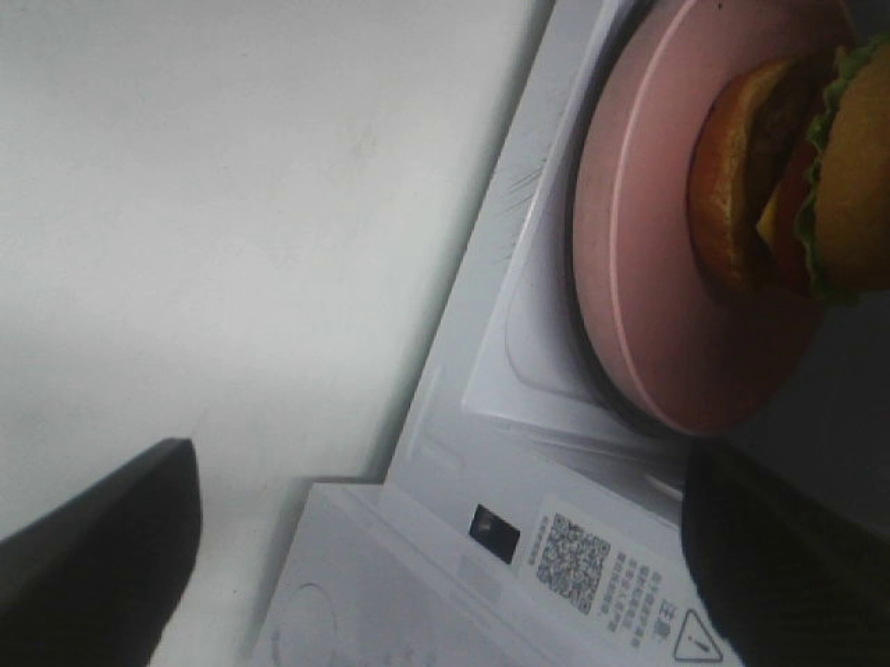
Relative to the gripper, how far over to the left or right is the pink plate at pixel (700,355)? 127 millimeters right
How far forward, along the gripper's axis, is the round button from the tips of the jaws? 99 millimeters
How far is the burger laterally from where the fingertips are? 142 millimeters right
